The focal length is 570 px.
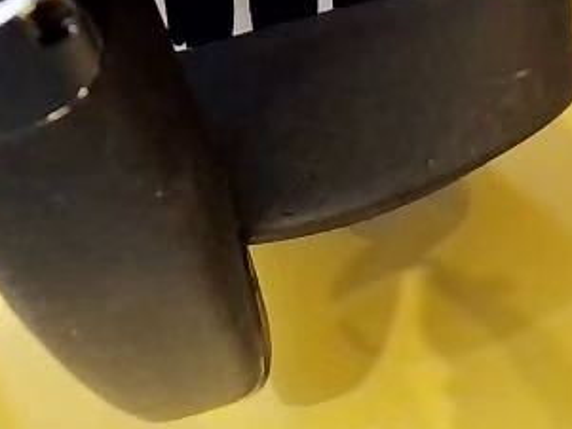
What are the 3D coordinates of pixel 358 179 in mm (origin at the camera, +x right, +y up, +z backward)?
(10, 5, -81)

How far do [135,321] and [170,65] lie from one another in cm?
3.2

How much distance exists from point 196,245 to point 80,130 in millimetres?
20

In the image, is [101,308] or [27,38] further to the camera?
[101,308]

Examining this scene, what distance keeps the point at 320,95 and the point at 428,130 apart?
0.054 ft

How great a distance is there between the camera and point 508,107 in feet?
0.285

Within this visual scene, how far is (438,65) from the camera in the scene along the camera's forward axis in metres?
0.083

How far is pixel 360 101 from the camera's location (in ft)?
0.262

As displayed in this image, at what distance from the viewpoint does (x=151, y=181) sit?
2.32 inches

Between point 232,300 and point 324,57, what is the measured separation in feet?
0.115

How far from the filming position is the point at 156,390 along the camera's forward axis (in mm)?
82

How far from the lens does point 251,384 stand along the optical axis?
8.2 centimetres

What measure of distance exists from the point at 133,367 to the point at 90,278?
0.060 feet

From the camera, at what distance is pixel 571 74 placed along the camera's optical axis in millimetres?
92

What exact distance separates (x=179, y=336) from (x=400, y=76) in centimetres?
4.7

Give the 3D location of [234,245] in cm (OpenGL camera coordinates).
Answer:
(-0.6, -0.4, -7.2)

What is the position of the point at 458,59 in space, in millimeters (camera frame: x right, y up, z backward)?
(25, 23, -85)

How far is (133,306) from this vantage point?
6.9 cm

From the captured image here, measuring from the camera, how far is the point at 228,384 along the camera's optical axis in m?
0.081
